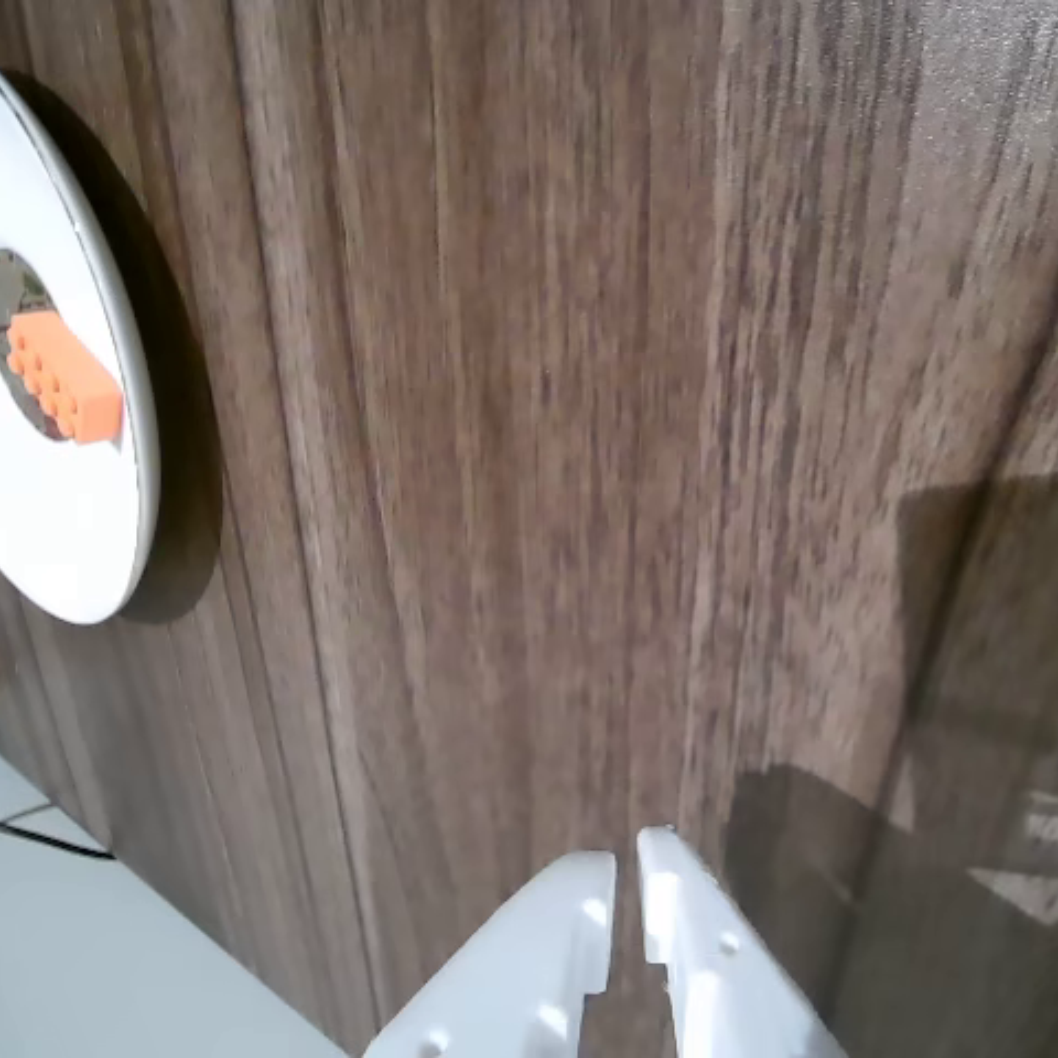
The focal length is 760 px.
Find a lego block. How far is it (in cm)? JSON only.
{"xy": [80, 395], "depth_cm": 20.4}
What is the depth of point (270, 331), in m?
0.176
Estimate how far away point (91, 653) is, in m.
0.316
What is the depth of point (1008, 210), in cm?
8.8
